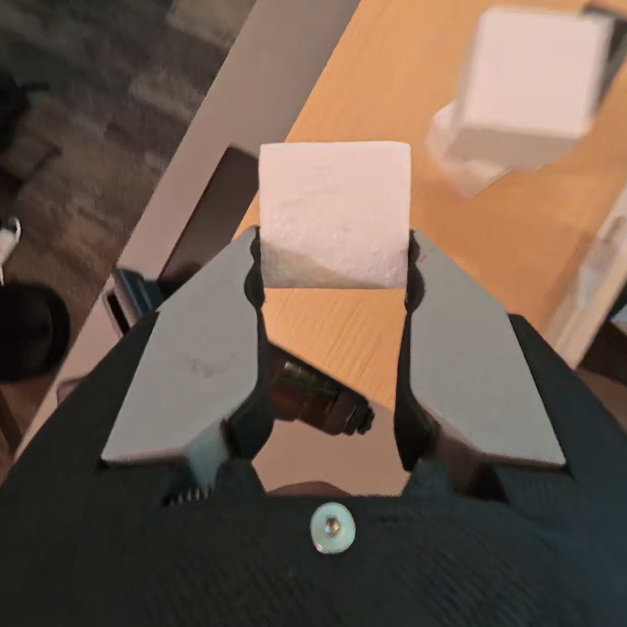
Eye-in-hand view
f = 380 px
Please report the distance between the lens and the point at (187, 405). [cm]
7 cm.
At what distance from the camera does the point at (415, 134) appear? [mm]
239 mm.
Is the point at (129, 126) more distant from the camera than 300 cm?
Nope.
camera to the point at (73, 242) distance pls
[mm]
1474 mm.
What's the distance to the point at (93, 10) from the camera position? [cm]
140 cm.
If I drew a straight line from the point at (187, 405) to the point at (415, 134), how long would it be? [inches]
9 in.
